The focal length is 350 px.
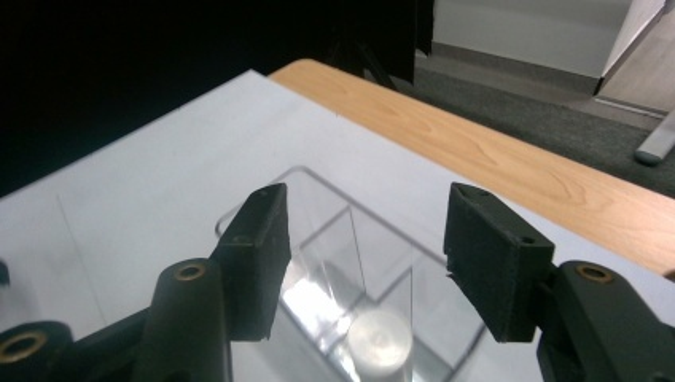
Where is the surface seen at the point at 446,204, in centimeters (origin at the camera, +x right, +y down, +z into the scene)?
(9.5, 1.2, 30.0)

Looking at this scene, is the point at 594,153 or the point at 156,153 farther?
the point at 594,153

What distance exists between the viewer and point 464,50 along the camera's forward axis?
5.467 ft

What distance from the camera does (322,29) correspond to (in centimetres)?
126.0

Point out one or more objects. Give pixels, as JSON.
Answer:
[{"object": "box", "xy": [322, 182]}]

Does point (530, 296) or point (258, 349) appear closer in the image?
point (530, 296)

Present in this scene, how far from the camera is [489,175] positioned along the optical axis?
1.107 feet

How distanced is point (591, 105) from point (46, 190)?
169.8 centimetres

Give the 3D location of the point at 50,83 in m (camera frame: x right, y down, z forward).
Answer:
(-0.603, -0.225, 0.723)

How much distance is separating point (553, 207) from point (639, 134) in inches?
52.57

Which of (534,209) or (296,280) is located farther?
(534,209)

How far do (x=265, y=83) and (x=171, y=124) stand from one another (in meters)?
0.14

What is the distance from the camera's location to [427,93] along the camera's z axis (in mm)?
1632

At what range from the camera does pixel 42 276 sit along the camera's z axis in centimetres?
31.0

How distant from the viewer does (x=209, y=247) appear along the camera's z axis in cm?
30.4

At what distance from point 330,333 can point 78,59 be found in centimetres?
84.1

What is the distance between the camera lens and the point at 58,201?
1.253 ft

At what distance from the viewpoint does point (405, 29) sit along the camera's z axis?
1360 mm
